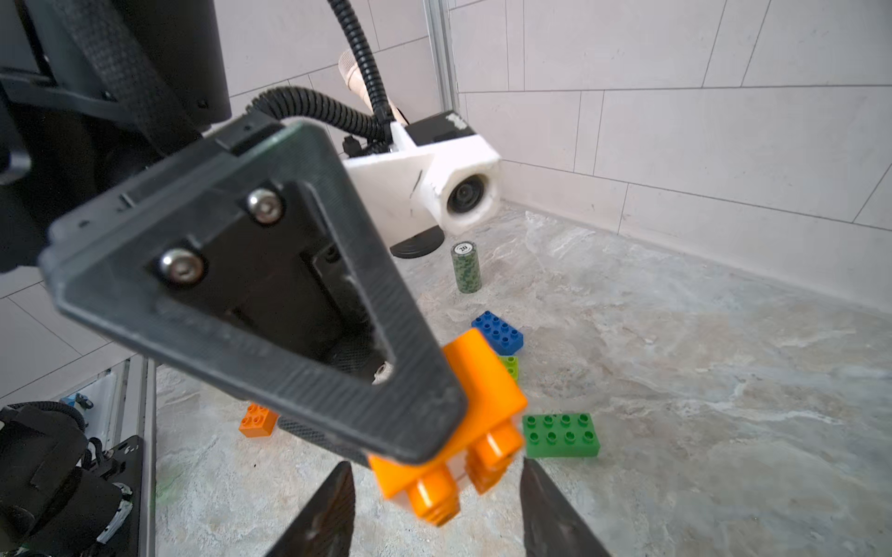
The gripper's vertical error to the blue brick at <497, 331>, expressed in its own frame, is 13.3 cm down.
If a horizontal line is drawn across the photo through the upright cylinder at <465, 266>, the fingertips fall below it.
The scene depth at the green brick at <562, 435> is 29.7 cm.
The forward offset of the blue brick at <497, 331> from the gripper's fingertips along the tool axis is 27.8 cm.
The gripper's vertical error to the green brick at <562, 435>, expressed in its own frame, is 15.7 cm down.
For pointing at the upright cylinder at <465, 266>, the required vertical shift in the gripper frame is down.
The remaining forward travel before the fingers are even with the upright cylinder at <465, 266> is 38.9 cm.
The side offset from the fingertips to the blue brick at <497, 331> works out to 8.0 cm right.
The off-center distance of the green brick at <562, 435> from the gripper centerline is 12.1 cm right.
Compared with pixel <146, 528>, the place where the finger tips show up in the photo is higher.
